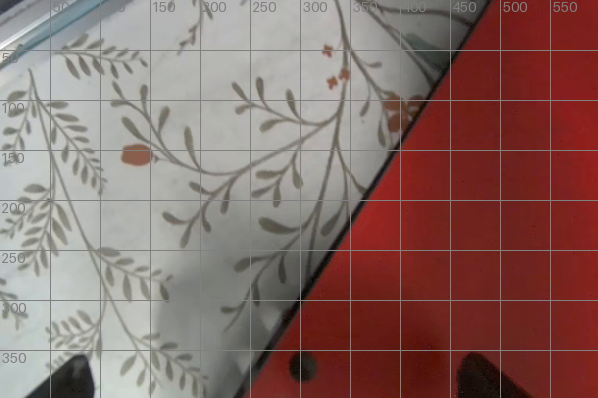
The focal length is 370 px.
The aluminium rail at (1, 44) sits 14 cm from the gripper's fingertips.
